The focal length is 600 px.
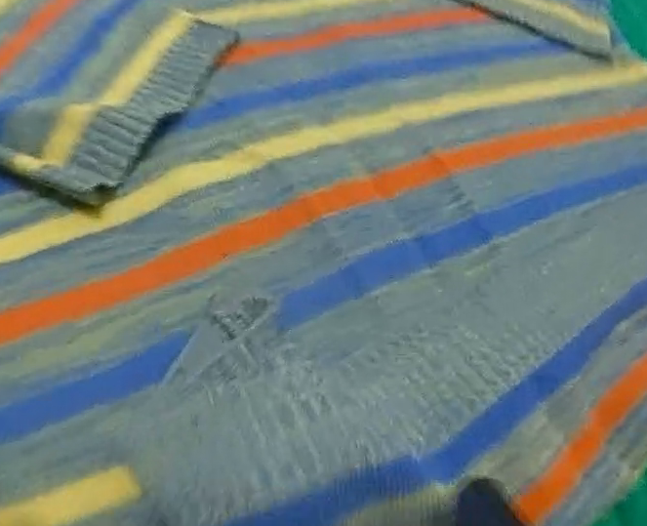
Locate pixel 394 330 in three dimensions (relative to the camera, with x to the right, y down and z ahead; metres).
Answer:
(0.018, 0.016, 0.149)

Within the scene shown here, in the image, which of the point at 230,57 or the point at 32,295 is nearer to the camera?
the point at 32,295

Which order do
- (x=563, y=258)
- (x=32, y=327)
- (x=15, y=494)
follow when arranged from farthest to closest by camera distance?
(x=563, y=258)
(x=32, y=327)
(x=15, y=494)

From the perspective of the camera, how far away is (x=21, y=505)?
0.352ft

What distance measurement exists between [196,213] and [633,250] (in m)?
0.14

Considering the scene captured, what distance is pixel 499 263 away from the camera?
0.17 metres

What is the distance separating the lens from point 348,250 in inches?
6.23

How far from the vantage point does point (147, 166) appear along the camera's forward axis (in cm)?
16.1

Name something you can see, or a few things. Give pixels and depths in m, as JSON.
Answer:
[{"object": "striped knit sweater", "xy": [273, 176], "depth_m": 0.166}]

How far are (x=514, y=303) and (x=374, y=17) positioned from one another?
12.1 centimetres

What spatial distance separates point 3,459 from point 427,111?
160mm

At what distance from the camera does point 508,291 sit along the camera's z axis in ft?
0.53

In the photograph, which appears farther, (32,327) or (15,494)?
(32,327)

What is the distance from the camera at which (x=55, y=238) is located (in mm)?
144

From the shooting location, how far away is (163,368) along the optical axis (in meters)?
0.13

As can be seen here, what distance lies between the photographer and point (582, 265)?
17.1 cm

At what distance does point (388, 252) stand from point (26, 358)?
95 mm

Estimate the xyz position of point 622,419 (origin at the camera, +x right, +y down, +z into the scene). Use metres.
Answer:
(0.083, 0.039, 0.146)
